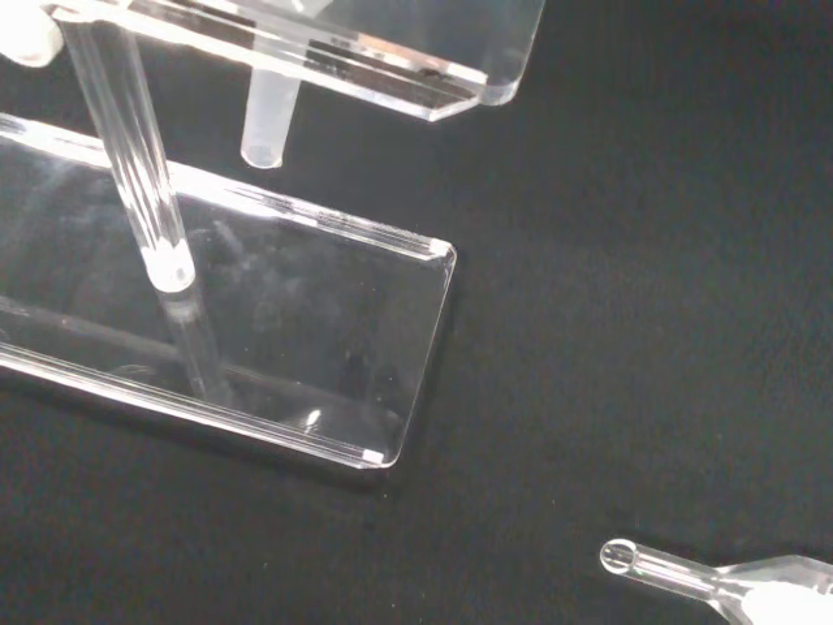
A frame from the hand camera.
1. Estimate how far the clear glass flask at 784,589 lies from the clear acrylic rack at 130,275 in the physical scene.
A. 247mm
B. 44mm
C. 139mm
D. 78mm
A
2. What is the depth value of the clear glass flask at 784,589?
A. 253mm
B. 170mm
A
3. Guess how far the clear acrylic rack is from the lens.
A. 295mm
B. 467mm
A
